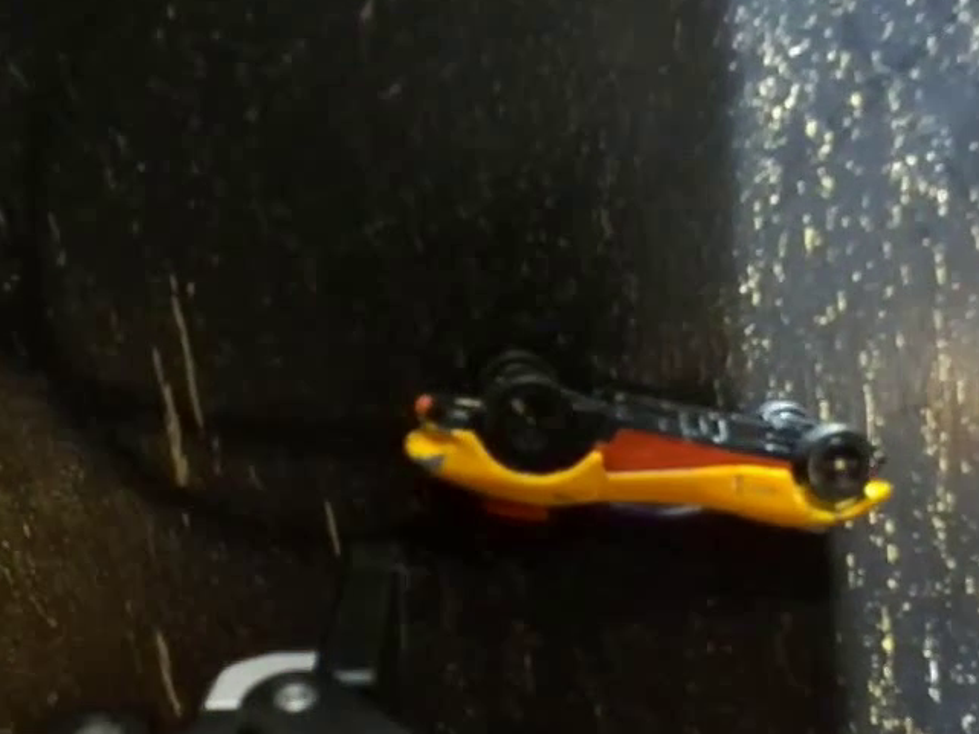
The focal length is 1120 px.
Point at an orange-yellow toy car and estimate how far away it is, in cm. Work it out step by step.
Pixel: (544, 446)
Endpoints: (417, 417), (880, 501)
Size in the image = √((880 - 417)² + (501 - 417)²) = 471 px
Physical size ≈ 6.9 cm
Depth = focal length × physical size / size in the image = 1120 × 6.9 / 471 = 16.4 cm
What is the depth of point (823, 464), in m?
0.160
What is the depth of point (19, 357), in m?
0.182
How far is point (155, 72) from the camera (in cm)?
17.4
